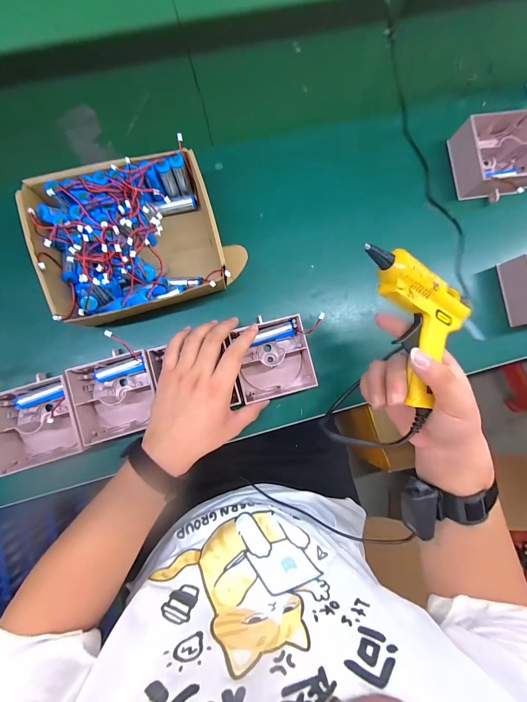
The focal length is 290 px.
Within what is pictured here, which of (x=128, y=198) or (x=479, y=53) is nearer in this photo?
(x=128, y=198)

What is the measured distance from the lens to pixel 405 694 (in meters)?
0.21

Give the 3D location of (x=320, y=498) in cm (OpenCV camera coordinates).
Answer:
(9.4, 24.4, 47.3)

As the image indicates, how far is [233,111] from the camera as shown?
470mm

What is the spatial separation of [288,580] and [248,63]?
30.34 inches

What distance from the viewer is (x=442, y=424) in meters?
0.28

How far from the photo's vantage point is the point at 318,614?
287 millimetres

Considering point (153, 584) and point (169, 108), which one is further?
point (169, 108)

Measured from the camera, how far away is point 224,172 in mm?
439

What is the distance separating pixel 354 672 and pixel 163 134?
678mm

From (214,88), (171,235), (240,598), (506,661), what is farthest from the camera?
(214,88)

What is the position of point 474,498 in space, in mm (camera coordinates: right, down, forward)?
(225, 157, 304)

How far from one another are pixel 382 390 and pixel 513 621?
24.4cm

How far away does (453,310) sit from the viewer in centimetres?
28.0

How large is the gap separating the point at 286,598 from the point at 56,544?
26.3 centimetres

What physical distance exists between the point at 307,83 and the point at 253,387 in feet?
1.64

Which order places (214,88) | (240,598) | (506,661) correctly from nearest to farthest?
1. (506,661)
2. (240,598)
3. (214,88)

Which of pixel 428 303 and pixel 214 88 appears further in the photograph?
pixel 214 88

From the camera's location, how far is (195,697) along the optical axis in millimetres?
221

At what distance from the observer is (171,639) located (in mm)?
276

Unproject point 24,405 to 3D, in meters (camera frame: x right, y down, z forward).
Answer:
(-0.311, 0.071, 0.372)

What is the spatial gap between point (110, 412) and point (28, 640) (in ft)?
0.76

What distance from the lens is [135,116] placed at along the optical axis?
0.45 meters
